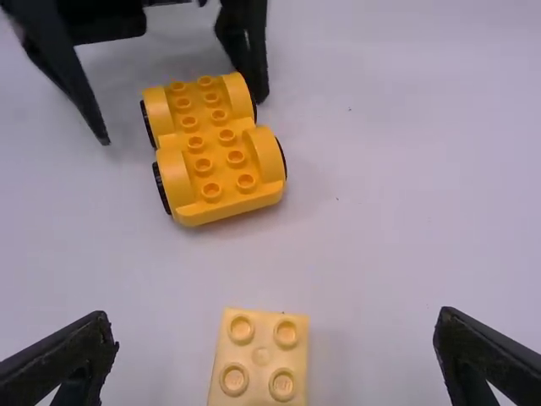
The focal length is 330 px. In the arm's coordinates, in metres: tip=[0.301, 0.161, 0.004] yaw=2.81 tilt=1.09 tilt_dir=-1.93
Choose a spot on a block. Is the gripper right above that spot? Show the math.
Block: at (259, 368)
Spot straight below the gripper: (270, 348)
Error right in the picture ≈ -0.004 m
Error up in the picture ≈ -0.007 m
Picture right, in the arm's axes = (cos(yaw), sin(yaw)) = (cos(2.81), sin(2.81)) = (-0.946, 0.326)
Picture up, in the arm's axes = (-sin(yaw), cos(yaw)) = (-0.326, -0.946)
Move = error right × picture right + error up × picture up = -0.004 × (-0.946, 0.326) + (-0.007) × (-0.326, -0.946) = (0.006, 0.005) m
Goal = tip + move = (0.301, 0.161) + (0.006, 0.005) = (0.307, 0.166) m
Length of the move = √(0.006² + 0.005²) = 0.008 m
Lined up (within 0.02 m)? 0.008 < 0.02, so yes
